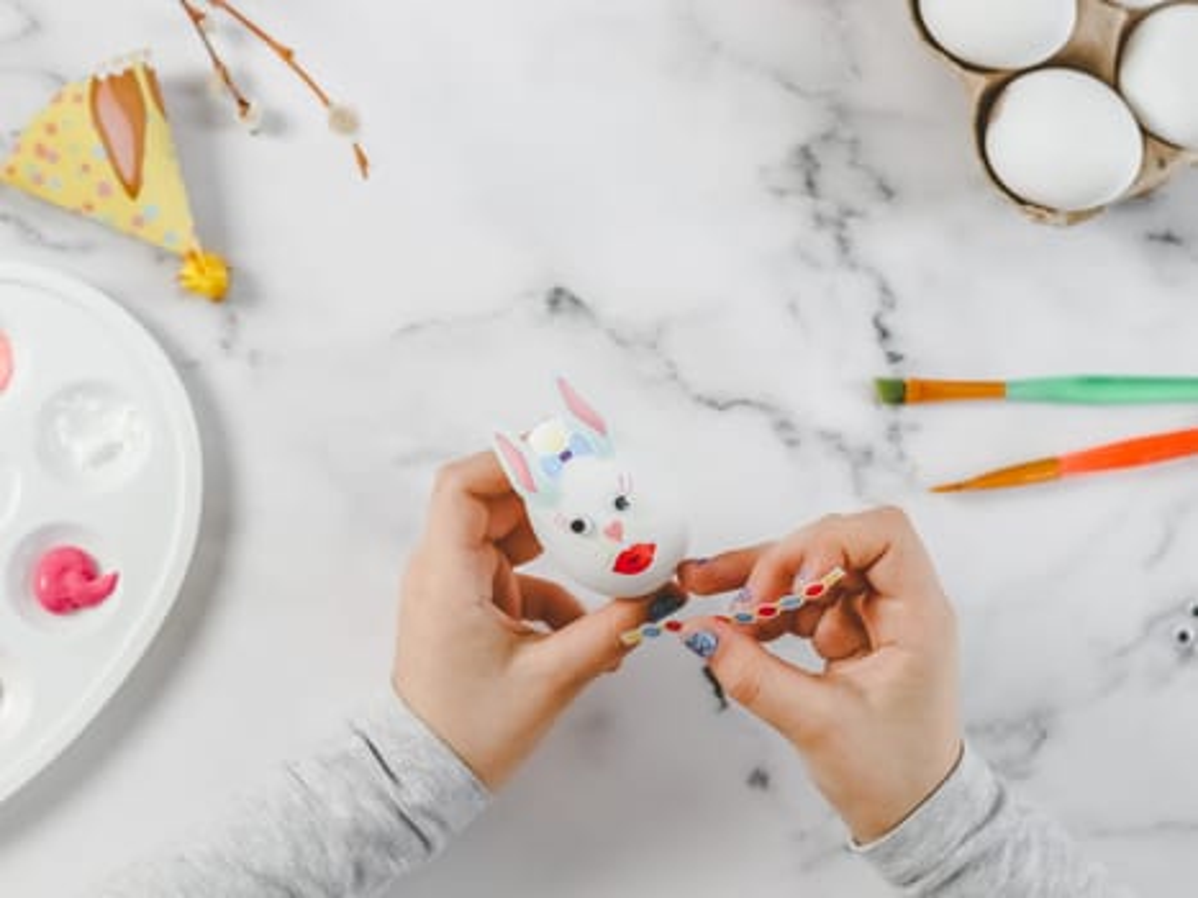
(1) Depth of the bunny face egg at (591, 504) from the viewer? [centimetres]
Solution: The bunny face egg at (591, 504) sits about 70.0 cm away.
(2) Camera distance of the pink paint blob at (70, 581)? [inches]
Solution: Approximately 31.8 in.
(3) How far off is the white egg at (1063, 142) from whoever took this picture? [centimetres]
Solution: Depth: 77.9 cm.
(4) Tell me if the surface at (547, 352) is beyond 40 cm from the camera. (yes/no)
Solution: Yes
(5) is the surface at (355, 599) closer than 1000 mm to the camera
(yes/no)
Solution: Yes
